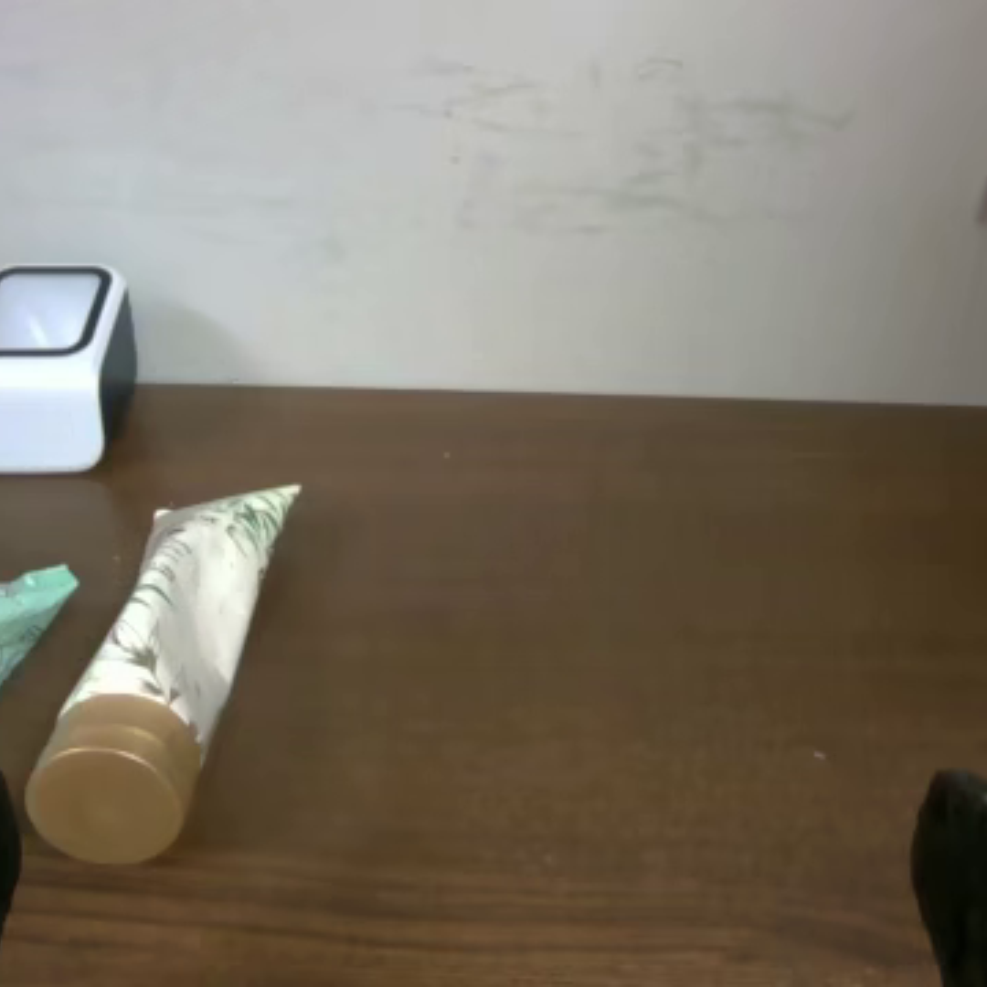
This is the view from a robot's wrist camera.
**What is the position of the tube relative to the gripper's fingertip point, as x, y, z in m with camera axes x forward, y left, z up?**
(0.175, 0.104, -0.053)

